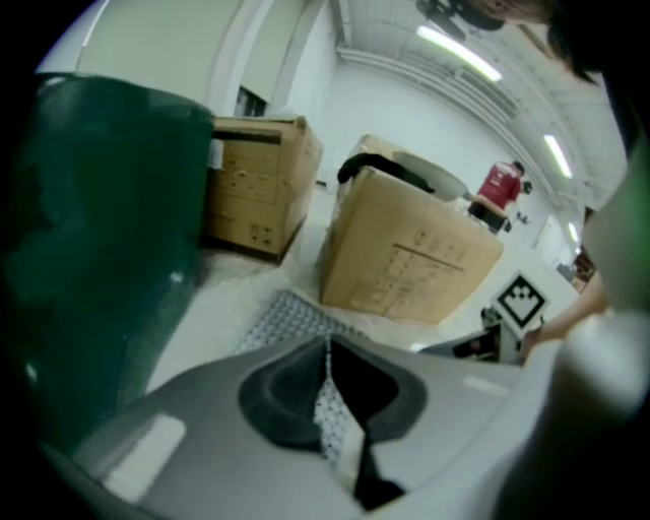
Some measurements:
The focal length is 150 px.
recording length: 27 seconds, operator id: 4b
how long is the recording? the recording is 27 seconds long.
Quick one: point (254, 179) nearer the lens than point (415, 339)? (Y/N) Y
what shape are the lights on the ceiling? they're long, thin strips.
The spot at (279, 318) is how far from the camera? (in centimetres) 44
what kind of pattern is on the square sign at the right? a black and white blocky marker pattern
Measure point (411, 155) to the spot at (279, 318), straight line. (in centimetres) 63
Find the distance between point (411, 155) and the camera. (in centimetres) 36
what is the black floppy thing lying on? a cardboard box
